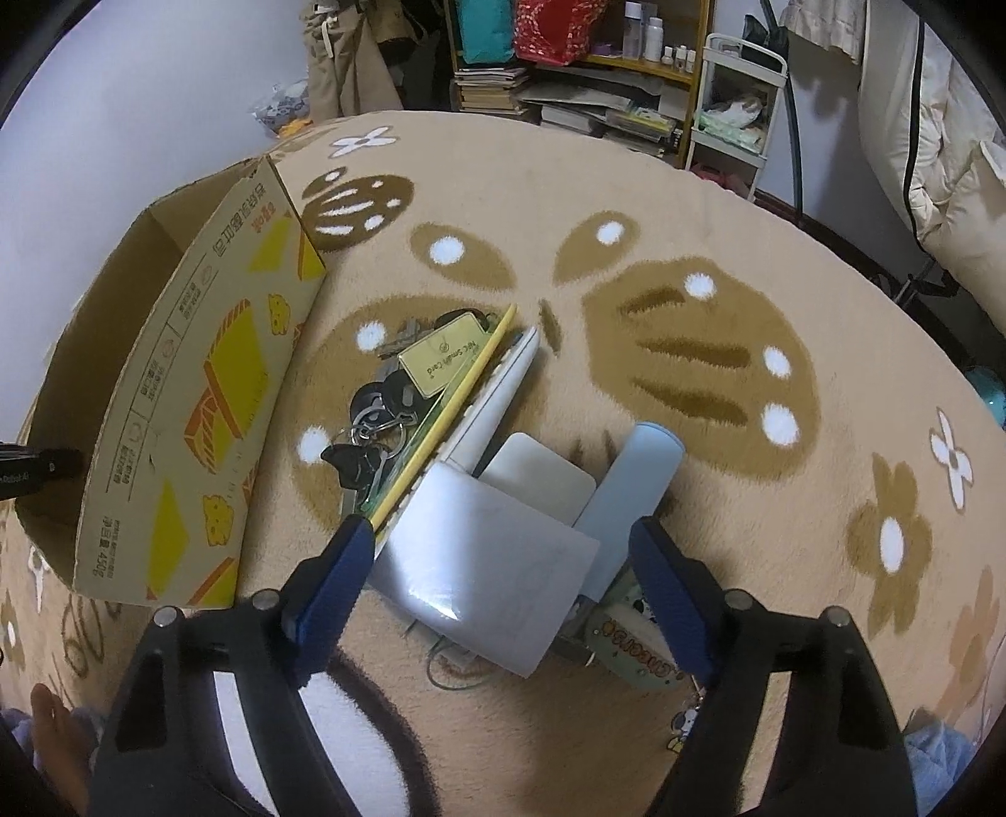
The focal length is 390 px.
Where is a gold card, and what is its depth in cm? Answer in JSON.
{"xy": [447, 362], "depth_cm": 20.9}
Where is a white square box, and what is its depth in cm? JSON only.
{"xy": [485, 566], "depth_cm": 11.2}
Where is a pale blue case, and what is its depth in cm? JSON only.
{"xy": [635, 484], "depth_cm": 15.8}
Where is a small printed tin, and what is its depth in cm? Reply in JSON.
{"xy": [635, 648], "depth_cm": 12.6}
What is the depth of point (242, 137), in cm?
79.8
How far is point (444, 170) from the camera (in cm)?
30.7
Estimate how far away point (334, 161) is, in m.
0.343
